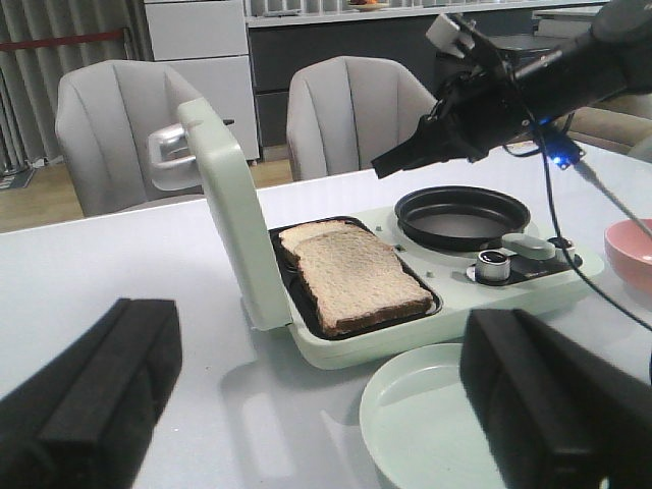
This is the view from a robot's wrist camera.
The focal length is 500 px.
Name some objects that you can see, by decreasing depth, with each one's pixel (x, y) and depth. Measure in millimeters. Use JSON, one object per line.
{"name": "beige chair", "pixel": [107, 111], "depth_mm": 1579}
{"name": "beige chair", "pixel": [344, 112], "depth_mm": 1464}
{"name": "black frying pan", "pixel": [448, 218], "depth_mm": 663}
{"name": "pink bowl", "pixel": [629, 251], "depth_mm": 617}
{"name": "bread slice", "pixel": [290, 238], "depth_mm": 607}
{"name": "bread slice", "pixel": [356, 280], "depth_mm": 485}
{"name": "light green plate", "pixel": [420, 427], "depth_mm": 416}

